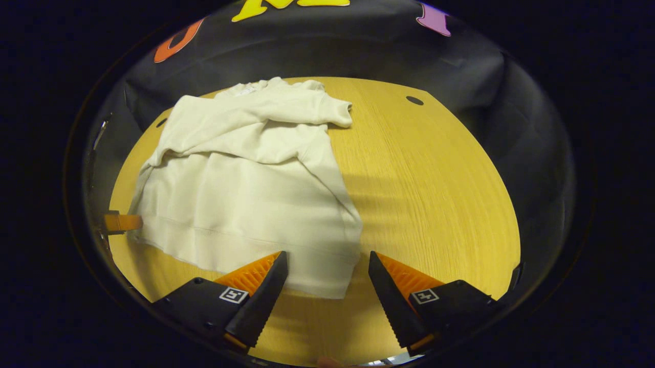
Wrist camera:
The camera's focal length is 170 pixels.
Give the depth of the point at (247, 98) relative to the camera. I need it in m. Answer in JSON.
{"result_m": 0.276}

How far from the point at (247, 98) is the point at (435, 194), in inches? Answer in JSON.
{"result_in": 16.1}

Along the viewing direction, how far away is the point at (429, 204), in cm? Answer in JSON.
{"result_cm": 19.9}

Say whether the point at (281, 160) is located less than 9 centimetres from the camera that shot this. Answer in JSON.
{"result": false}

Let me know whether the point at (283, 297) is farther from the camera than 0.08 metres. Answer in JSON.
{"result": true}

